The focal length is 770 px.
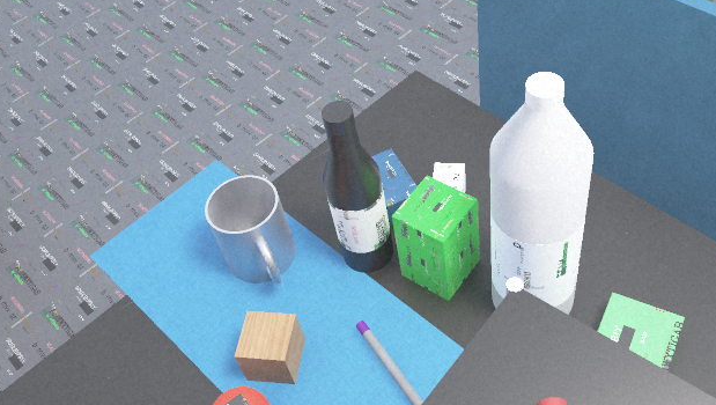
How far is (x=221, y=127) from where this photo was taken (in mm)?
2269

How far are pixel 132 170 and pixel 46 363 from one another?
4.583 ft

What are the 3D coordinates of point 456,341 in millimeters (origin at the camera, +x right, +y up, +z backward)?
(104, -147, -816)

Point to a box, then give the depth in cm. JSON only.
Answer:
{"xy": [437, 236], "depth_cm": 76.7}

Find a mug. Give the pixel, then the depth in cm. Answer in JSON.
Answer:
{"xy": [256, 243], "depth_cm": 84.1}

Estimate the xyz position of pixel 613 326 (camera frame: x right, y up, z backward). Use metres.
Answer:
(0.257, -0.125, -0.772)

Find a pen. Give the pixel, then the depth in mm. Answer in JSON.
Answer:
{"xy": [390, 365], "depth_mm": 797}

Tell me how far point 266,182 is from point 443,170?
211mm

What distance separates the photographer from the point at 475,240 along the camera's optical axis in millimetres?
837

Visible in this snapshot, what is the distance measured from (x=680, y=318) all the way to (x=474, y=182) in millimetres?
291

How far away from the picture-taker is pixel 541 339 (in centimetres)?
41.9

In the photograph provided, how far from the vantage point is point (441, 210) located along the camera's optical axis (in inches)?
31.01

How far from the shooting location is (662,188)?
3.565 feet

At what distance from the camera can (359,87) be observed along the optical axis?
7.537 ft

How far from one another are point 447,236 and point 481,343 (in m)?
0.347

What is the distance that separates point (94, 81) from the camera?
248.8 centimetres

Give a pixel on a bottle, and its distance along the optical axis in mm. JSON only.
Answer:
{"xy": [539, 196], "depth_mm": 639}

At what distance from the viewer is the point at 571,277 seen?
0.757 m
